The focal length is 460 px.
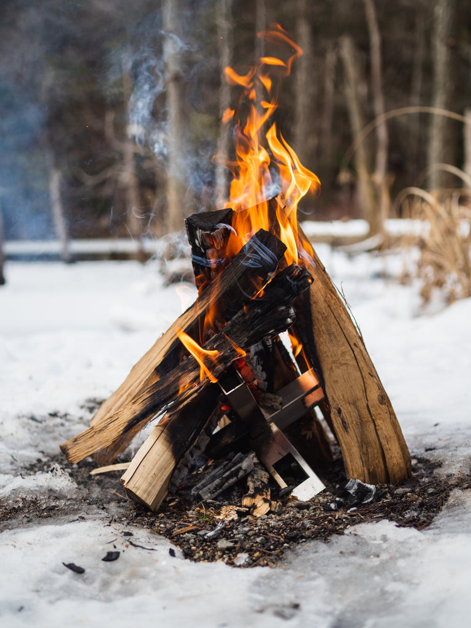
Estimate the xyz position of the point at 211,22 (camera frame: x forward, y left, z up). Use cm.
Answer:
(1194, 61, 748)

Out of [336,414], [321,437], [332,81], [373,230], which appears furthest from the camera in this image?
[332,81]

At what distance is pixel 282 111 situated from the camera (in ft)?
43.1

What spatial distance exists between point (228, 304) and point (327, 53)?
18.0 meters

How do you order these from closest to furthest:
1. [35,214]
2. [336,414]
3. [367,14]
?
[336,414] → [367,14] → [35,214]

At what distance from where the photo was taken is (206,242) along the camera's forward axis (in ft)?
5.84

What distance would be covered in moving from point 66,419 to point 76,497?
927 mm

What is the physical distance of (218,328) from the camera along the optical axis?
1.87 m

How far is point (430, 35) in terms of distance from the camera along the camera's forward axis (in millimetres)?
16594

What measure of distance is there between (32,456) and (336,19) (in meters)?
14.3

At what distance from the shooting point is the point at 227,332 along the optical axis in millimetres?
1773

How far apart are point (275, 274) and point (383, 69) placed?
72.3 feet

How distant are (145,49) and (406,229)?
10448mm

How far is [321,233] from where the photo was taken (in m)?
12.0

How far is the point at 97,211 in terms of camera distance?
49.1 ft

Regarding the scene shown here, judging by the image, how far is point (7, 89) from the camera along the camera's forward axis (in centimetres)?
1284

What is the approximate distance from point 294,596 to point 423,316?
14.3ft

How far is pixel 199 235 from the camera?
1764 millimetres

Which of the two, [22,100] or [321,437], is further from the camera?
[22,100]

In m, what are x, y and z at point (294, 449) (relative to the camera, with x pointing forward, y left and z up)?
(1.90, -0.24, -0.56)

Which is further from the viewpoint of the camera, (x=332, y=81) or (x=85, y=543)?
(x=332, y=81)

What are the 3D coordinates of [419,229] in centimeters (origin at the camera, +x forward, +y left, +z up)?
(580, -230, 106)

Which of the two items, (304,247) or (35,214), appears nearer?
(304,247)
